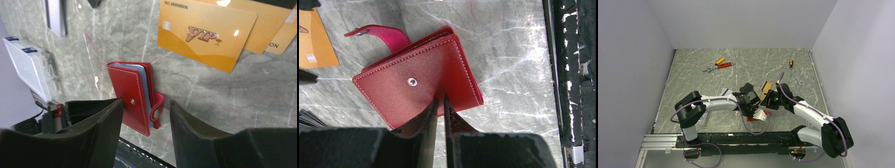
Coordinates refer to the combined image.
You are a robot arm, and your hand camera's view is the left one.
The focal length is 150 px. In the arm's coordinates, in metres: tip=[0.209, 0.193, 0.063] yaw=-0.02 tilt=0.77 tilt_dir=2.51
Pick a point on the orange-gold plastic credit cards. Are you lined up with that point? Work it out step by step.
Orange-gold plastic credit cards: pixel (206, 31)
Going straight down, the gripper lands at: (173, 83)
Offset right in the image ≈ 0.033 m
Offset up in the image ≈ 0.064 m
Image right, in the arm's axes = (cos(yaw), sin(yaw)) = (cos(-0.02), sin(-0.02)) = (1.000, -0.020)
Image up, in the arm's axes = (-sin(yaw), cos(yaw)) = (0.020, 1.000)
Move = offset right × image right + offset up × image up = 0.033 × (1.000, -0.020) + 0.064 × (0.020, 1.000) = (0.034, 0.063) m
Target = tip + move = (0.209, 0.193) + (0.034, 0.063) = (0.243, 0.256) m
Length of the move = √(0.034² + 0.063²) = 0.072 m
Lined up (within 0.02 m)? 0.072 ≥ 0.02, so no
